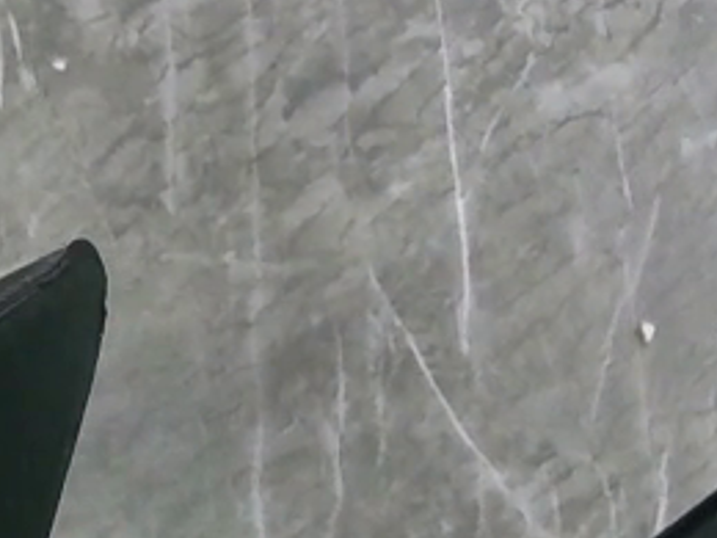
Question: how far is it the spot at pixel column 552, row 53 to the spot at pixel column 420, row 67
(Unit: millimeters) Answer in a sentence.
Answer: The distance separating the spot at pixel column 552, row 53 and the spot at pixel column 420, row 67 is roughly 59 millimeters.

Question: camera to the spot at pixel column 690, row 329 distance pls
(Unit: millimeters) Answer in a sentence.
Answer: The distance between the camera and the spot at pixel column 690, row 329 comes out to 442 millimeters.

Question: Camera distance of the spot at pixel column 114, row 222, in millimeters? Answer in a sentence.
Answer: In camera coordinates, the spot at pixel column 114, row 222 has a depth of 360 millimeters.

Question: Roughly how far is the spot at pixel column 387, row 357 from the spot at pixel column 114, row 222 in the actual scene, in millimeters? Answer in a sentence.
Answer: A string stretched from the spot at pixel column 387, row 357 to the spot at pixel column 114, row 222 would measure 107 millimeters.

